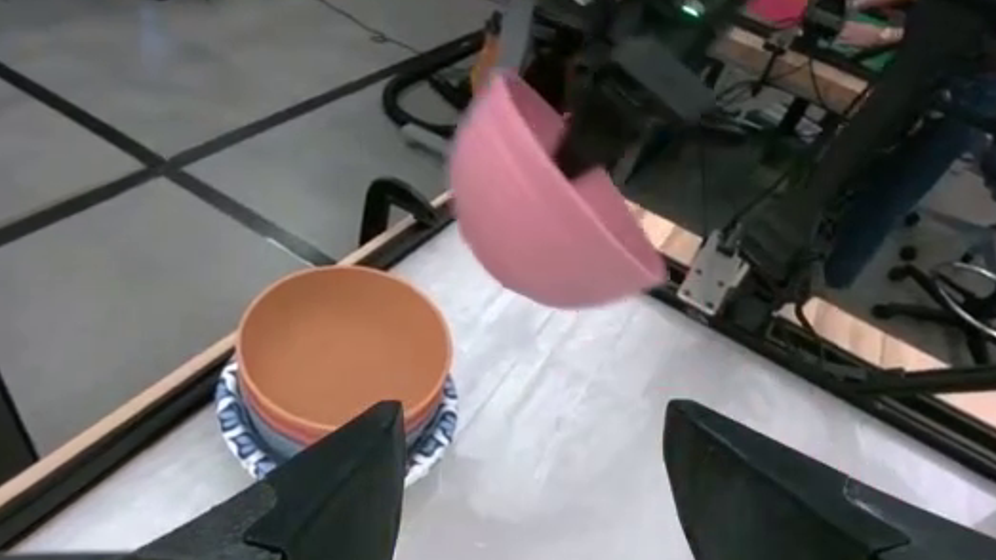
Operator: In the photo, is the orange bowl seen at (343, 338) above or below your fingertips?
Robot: In the photo, the orange bowl seen at (343, 338) is above the fingertips.
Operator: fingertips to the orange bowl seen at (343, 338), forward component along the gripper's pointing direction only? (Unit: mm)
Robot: The orange bowl seen at (343, 338): 378 mm.
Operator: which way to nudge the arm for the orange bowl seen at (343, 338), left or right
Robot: The answer is left.
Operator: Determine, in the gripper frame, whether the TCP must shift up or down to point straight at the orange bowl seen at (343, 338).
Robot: It's down.
